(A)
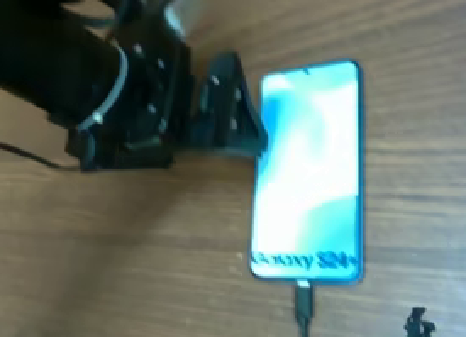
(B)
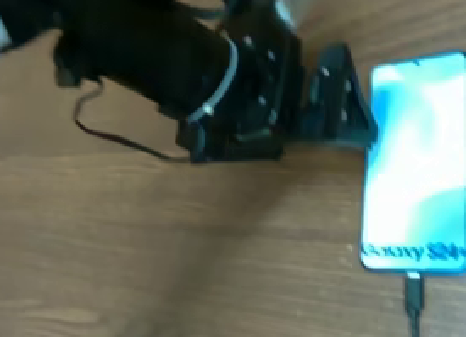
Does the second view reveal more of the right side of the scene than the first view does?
No.
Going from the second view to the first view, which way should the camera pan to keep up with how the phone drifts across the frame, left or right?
Left.
